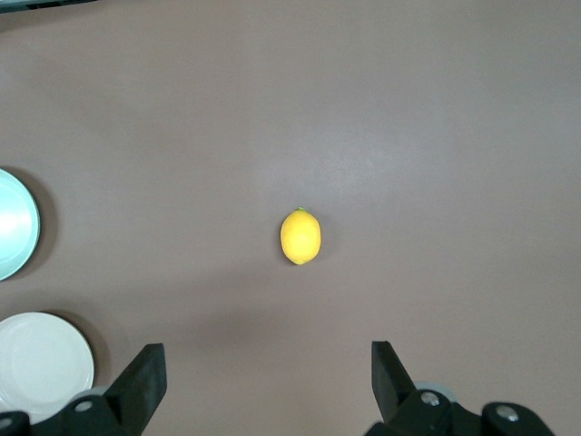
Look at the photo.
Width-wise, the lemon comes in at 6.4 cm.
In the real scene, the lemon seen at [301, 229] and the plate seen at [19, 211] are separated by 48.7 cm, point to point.
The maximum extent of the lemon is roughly 9.0 cm.
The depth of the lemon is 55.3 cm.
